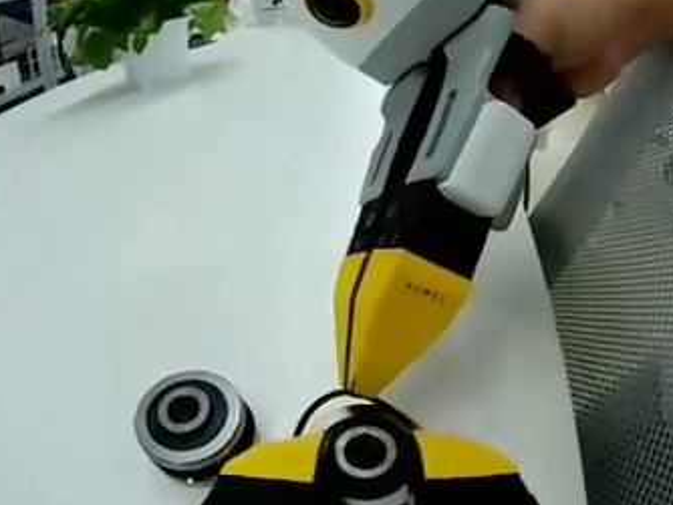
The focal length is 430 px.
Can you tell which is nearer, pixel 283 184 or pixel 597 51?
pixel 597 51

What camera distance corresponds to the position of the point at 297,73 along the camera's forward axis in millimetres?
707

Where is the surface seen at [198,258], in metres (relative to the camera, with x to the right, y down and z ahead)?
(-0.083, 0.004, 0.248)

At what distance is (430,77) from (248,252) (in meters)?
0.15

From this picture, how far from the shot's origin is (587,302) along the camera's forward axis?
20.3 cm

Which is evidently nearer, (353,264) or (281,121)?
(353,264)

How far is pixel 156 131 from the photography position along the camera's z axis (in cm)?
47.4

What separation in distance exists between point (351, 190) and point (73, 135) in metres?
0.47

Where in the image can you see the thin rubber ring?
[319, 405]

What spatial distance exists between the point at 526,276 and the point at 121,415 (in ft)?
0.70

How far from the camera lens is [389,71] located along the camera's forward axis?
16.6 cm

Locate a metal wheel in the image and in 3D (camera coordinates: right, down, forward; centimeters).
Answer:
(369, 459), at (0.9, 6.4, 11.9)

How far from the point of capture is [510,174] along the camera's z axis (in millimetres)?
111

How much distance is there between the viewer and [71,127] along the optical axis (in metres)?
0.56

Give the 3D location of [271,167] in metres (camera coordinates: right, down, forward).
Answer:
(-0.056, -0.071, 0.352)

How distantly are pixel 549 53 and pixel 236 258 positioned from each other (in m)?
0.20

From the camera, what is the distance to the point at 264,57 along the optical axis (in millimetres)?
906

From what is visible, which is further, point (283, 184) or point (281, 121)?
point (281, 121)

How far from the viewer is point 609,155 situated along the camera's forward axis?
0.709 feet
